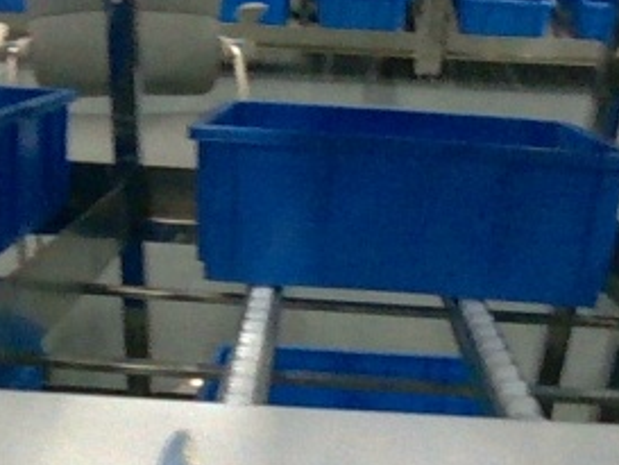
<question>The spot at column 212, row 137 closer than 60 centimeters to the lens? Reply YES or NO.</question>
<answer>NO</answer>
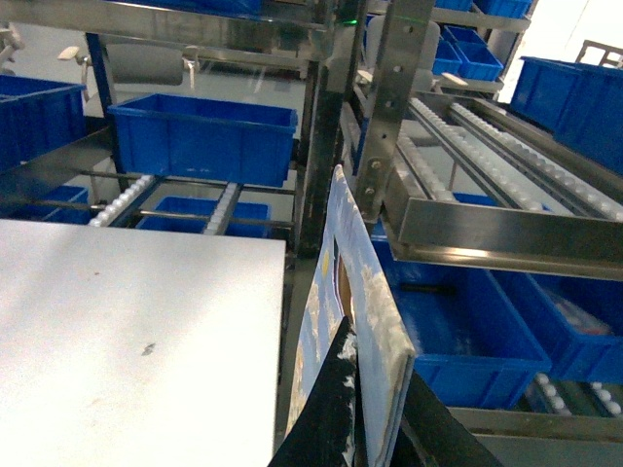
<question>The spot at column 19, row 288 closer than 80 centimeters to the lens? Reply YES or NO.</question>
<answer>YES</answer>
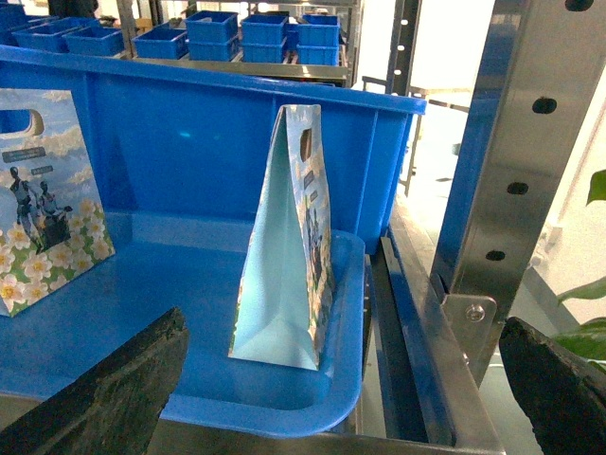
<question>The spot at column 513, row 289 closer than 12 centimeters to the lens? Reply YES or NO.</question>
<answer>NO</answer>
